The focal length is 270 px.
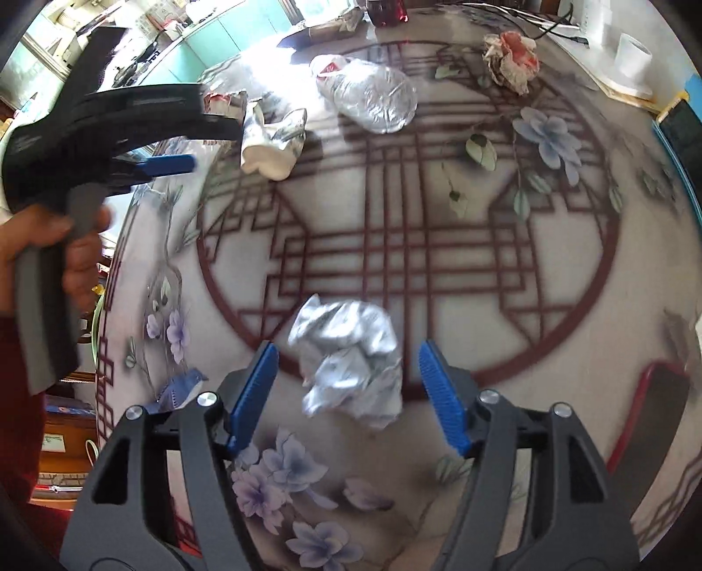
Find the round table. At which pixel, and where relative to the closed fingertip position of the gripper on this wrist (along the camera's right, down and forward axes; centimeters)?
[438, 263], offset (5.8, -4.4, 4.3)

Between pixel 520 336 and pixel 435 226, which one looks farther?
pixel 435 226

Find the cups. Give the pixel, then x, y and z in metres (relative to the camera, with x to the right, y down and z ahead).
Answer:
(272,140), at (-0.064, -0.112, 0.198)

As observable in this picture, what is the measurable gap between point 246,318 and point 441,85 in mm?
297

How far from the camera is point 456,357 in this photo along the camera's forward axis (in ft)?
0.498

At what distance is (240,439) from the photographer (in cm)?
6.6

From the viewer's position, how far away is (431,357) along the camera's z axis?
102 millimetres

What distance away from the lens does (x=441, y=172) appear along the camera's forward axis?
0.192 metres

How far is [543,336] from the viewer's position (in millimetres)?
137

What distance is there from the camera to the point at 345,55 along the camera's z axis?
0.957 ft

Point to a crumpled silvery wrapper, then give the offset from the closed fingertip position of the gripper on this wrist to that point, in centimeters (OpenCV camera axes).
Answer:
(351,364), offset (0.0, 0.1, -1.8)

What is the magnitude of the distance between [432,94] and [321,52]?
8.90 inches

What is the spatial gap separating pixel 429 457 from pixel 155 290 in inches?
12.30

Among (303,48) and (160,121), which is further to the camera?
(303,48)

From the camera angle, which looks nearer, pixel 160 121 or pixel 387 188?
pixel 160 121

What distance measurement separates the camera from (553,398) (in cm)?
12.3

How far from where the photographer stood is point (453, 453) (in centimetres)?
13.3

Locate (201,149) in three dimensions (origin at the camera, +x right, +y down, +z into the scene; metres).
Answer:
(-0.210, -0.180, 0.312)

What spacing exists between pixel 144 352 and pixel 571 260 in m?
0.413

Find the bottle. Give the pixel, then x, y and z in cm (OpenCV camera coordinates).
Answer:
(373,96), at (1.8, -14.0, 17.8)

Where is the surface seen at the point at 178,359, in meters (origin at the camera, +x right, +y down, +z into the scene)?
(-0.166, 0.081, 0.215)
